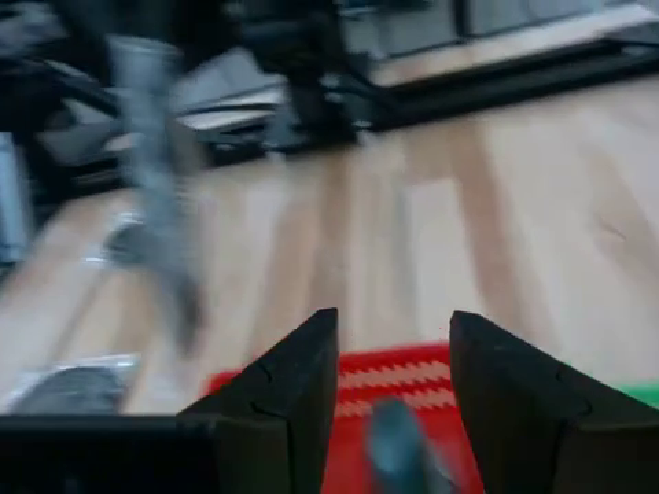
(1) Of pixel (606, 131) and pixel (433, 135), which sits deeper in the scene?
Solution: pixel (433, 135)
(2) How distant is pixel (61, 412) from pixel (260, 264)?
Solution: 0.188 m
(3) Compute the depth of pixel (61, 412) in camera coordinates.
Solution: 0.339 m
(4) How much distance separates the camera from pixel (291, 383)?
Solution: 0.067 m
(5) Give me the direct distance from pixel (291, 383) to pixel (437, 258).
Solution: 0.296 m
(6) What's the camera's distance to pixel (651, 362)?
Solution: 0.244 m
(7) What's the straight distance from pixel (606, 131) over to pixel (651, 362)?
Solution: 0.240 m
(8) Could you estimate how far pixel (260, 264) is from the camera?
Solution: 0.405 m
